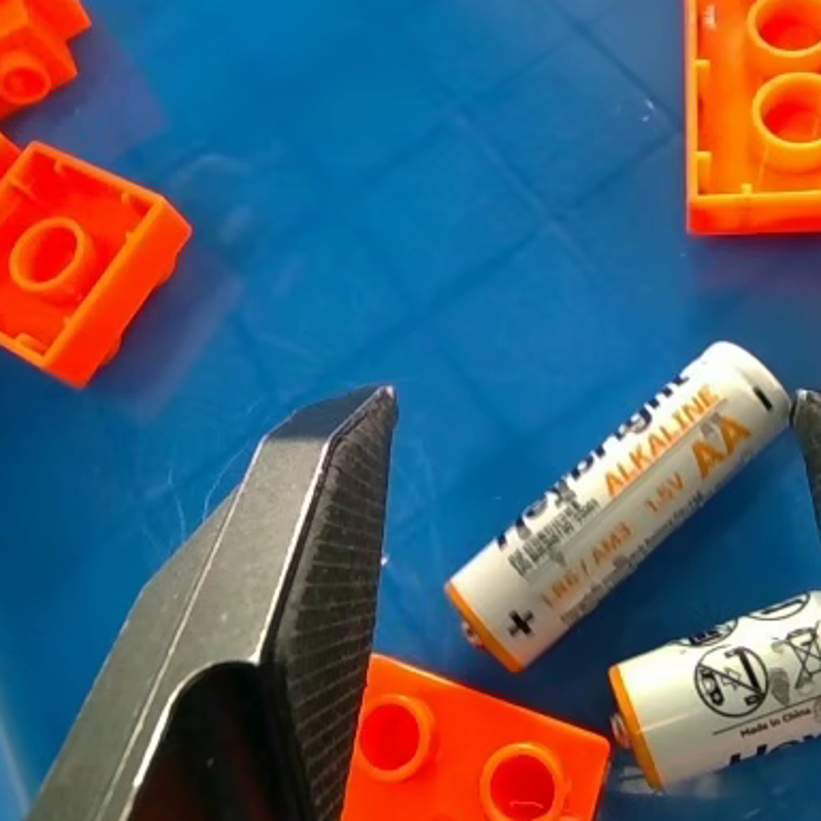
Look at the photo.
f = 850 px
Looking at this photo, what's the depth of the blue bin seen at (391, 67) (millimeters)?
I'd say 158 mm.

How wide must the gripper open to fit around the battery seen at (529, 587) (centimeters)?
1.4 cm, roughly.

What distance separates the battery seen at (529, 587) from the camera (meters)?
Roughly 0.108 m.

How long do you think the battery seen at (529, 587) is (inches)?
About 2.1 in.

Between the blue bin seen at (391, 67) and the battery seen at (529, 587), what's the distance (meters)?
approx 0.101 m

